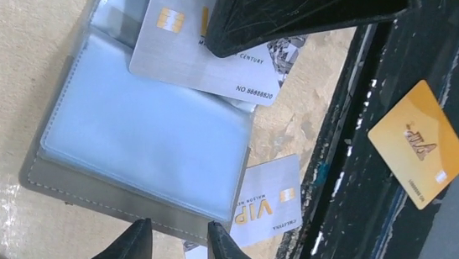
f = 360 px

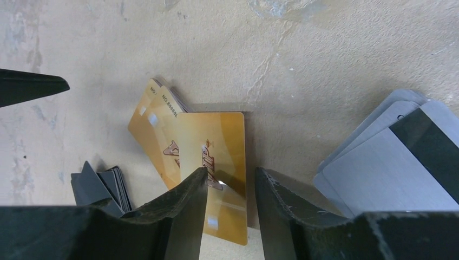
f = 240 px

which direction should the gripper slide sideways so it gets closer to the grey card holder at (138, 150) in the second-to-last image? left
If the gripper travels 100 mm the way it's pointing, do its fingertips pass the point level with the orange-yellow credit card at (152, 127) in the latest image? Yes
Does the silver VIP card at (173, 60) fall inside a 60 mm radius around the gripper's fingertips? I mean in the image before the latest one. No
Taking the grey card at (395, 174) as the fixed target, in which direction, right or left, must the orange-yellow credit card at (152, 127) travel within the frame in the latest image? right
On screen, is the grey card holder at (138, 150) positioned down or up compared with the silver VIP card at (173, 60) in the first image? down
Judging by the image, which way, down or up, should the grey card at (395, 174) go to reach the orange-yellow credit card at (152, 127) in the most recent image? up
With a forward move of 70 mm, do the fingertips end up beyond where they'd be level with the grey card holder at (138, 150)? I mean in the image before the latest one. Yes
